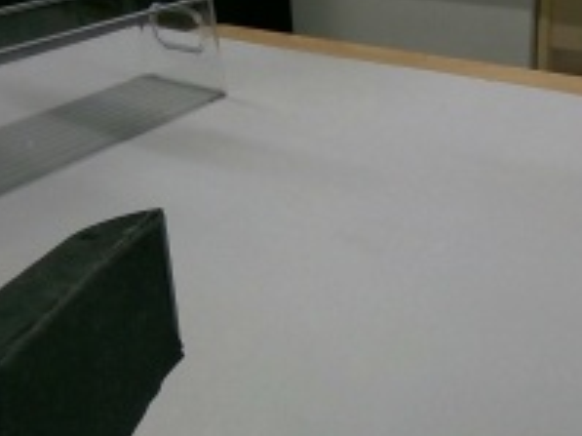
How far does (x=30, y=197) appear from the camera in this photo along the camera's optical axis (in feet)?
1.215

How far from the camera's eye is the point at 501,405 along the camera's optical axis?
0.196 m

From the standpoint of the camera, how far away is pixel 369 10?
1703mm

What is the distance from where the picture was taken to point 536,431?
185 mm

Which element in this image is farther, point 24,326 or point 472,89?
point 472,89

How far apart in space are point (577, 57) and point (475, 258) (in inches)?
56.88

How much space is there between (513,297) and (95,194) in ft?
0.759

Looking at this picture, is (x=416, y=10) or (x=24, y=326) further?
(x=416, y=10)

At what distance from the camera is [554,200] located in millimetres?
293

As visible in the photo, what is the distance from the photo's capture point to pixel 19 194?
37.7 cm

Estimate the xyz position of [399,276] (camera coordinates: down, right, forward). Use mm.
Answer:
(24, 45, 262)

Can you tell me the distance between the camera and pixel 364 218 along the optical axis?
0.305 metres

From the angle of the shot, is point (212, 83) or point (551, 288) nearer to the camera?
point (551, 288)

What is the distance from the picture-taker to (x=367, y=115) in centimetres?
41.5

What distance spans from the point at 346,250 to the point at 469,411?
0.105 metres

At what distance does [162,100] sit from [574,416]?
13.94 inches

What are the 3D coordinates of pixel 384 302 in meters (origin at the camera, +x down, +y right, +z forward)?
(0.033, 0.037, 0.249)

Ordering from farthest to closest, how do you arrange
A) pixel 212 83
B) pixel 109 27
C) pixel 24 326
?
1. pixel 212 83
2. pixel 109 27
3. pixel 24 326

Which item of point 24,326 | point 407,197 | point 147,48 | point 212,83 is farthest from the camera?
point 212,83

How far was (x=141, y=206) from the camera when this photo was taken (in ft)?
1.134

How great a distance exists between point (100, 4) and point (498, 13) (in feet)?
3.995

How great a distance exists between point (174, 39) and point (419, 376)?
310mm

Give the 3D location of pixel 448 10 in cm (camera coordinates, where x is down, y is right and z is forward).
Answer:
(-52.5, 39.8, 154.4)
